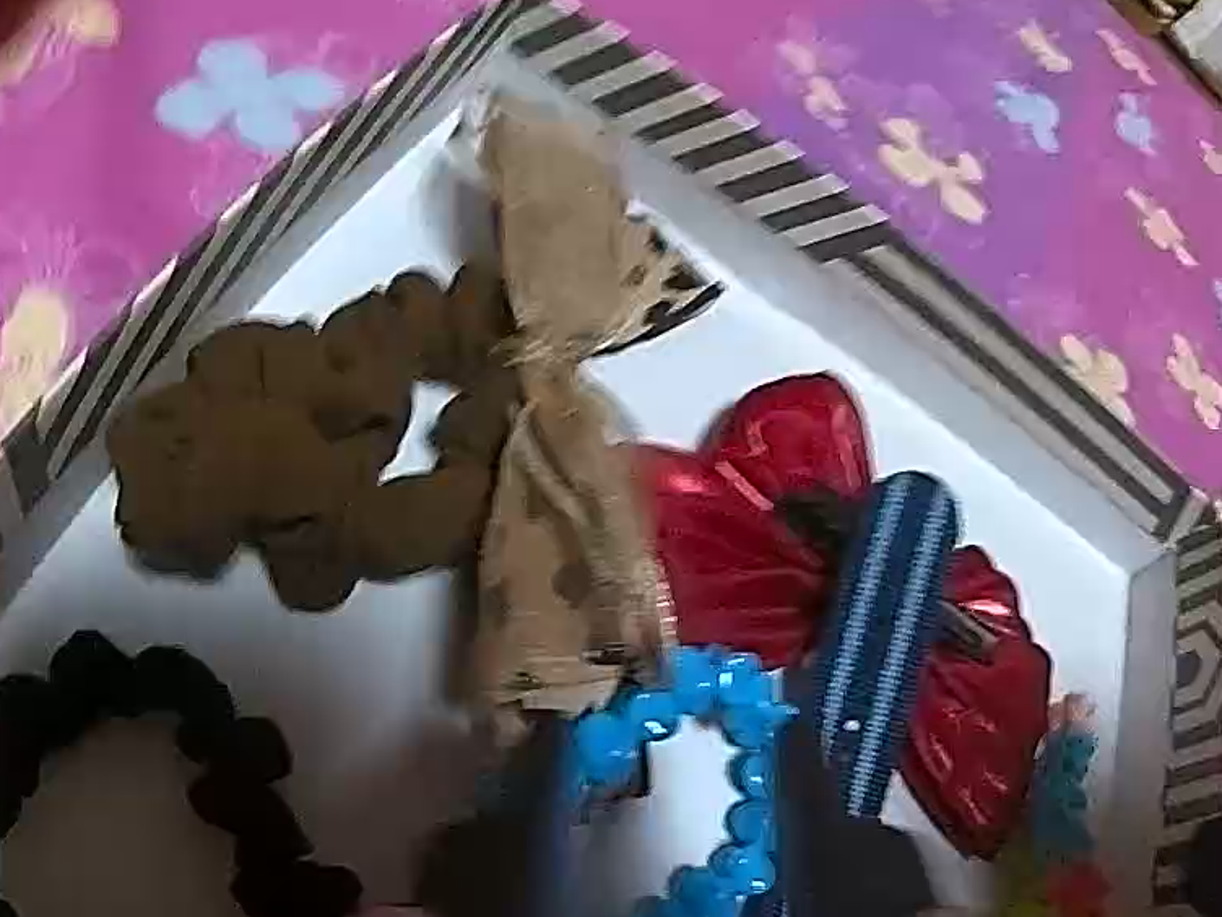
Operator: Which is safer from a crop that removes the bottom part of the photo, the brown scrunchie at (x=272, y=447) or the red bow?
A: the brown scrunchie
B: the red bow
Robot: A
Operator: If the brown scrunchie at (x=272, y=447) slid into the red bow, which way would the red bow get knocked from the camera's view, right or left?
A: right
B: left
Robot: A
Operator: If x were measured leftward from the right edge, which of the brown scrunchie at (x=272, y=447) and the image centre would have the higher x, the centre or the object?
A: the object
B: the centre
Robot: A
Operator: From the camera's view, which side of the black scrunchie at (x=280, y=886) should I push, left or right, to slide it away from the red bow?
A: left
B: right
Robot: B
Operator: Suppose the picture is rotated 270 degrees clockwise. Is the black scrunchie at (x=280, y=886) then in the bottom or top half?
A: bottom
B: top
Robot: A
